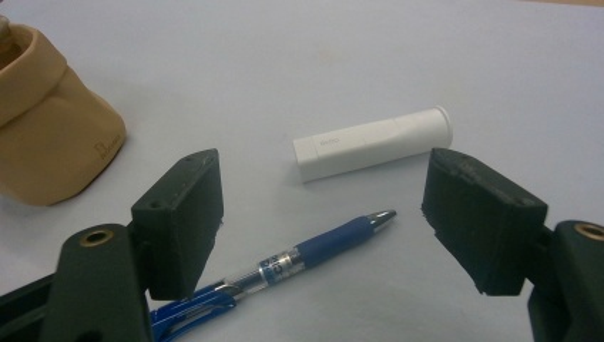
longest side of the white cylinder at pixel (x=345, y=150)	86 millimetres
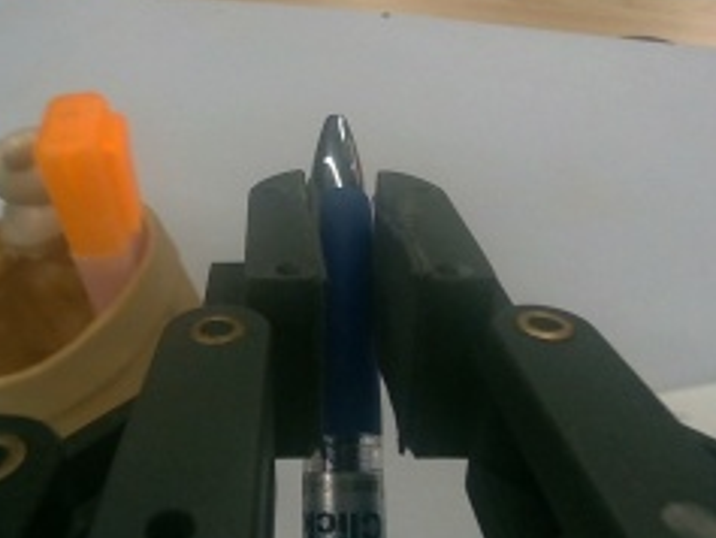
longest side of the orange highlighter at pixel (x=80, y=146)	51 millimetres
